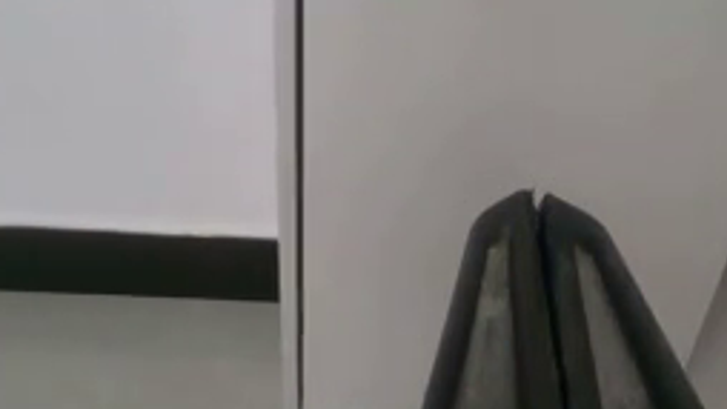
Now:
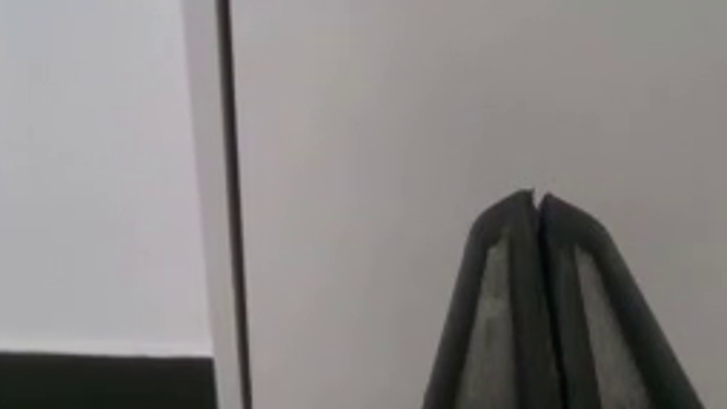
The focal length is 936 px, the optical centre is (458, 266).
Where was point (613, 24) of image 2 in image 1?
out of view
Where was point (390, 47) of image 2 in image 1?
out of view
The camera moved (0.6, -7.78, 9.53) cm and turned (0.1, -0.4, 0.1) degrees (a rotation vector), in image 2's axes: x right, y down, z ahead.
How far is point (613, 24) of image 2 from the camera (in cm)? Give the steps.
Same point in image 1: out of view, so can't triangulate
Depth ~ 20.8 cm
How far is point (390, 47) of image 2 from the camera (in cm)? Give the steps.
Same point in image 1: out of view, so can't triangulate
Depth ~ 20.5 cm
